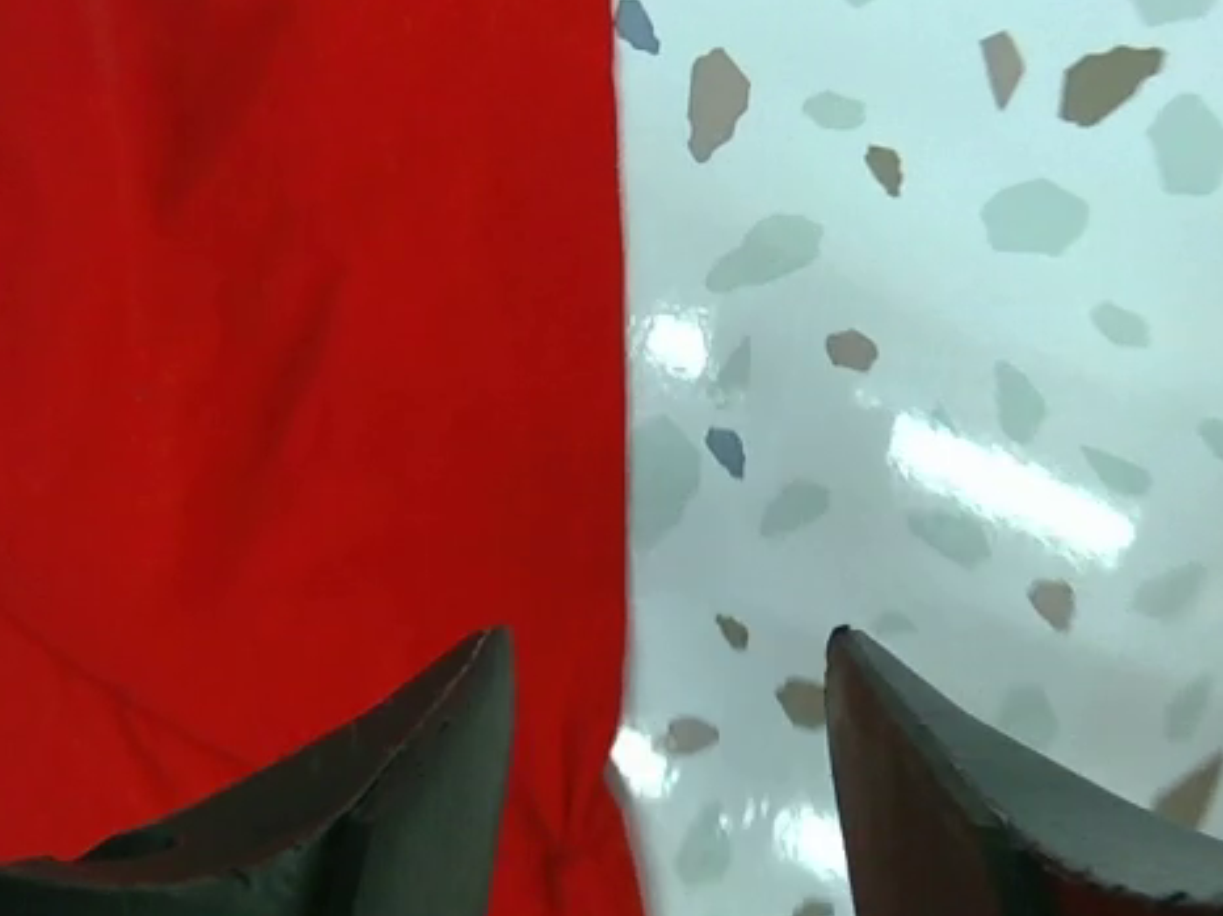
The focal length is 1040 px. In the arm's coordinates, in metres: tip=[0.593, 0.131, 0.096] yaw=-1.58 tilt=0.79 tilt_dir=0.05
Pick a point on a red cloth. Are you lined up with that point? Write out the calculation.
Red cloth: at (221, 408)
Going straight down, the gripper lands at: (692, 587)
Error right in the picture ~ -0.100 m
Error up in the picture ~ 0.038 m
Picture right, in the arm's axes = (cos(yaw), sin(yaw)) = (cos(-1.58), sin(-1.58)) = (-0.009, -1.000)
Picture up, in the arm's axes = (-sin(yaw), cos(yaw)) = (1.000, -0.009)
Move = error right * picture right + error up * picture up = -0.100 * (-0.009, -1.000) + 0.038 * (1.000, -0.009) = (0.039, 0.100) m
Goal = tip + move = (0.593, 0.131) + (0.039, 0.100) = (0.632, 0.231) m
Distance to move = sqrt(0.039**2 + 0.100**2) = 0.107 m
Lined up (within 0.02 m)? 0.107 >= 0.02, so no
